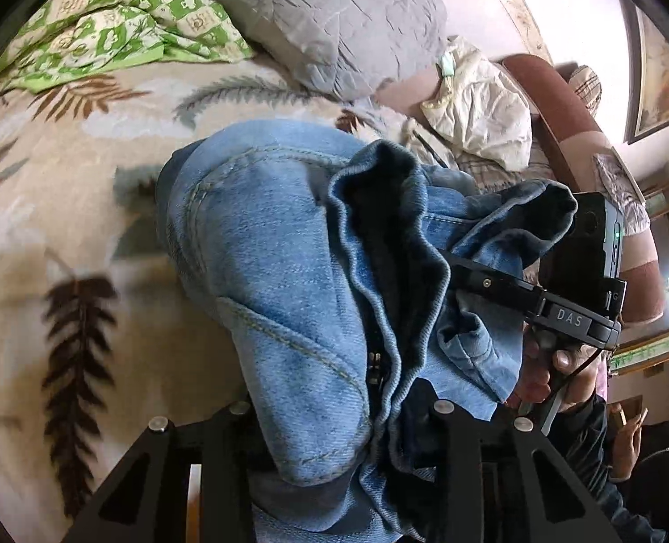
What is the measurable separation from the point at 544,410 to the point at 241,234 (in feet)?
0.850

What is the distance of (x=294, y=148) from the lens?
10.0 cm

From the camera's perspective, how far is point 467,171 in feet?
2.198

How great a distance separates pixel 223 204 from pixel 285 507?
10.5cm

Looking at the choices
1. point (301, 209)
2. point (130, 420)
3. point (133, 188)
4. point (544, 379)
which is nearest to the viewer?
point (301, 209)

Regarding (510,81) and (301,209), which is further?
(510,81)

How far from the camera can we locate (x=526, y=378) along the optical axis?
160 millimetres

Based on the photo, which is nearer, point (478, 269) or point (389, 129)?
point (478, 269)

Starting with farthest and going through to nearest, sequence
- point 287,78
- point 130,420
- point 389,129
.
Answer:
point 389,129 > point 287,78 > point 130,420

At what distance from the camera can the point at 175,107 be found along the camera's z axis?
21.6 cm

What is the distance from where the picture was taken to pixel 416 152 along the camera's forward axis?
54.0 centimetres

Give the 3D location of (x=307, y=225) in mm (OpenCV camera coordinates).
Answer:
(-8, -14, 85)

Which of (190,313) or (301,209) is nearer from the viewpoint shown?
(301,209)

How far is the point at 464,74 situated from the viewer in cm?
52.4

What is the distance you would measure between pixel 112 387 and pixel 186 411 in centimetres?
5.5

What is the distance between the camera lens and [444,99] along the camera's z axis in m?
0.546

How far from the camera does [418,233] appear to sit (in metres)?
0.097

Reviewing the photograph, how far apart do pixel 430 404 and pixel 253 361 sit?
2.33 inches

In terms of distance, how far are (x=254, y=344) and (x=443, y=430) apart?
0.061 meters

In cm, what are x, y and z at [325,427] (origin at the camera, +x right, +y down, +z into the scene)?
(-0.2, 4.2, 6.5)

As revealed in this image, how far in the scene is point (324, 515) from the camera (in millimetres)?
63

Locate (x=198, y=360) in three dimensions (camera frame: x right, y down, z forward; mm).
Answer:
(-96, 62, 169)

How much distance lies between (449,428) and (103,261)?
8.62 inches
